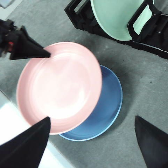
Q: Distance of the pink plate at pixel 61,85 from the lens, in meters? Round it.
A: It's 0.36 meters away.
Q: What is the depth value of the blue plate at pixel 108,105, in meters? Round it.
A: It's roughly 0.37 meters from the lens.
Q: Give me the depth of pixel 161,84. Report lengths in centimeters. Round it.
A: Depth: 35 centimeters.
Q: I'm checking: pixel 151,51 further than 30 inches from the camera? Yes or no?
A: no
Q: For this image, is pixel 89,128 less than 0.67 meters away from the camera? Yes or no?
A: yes
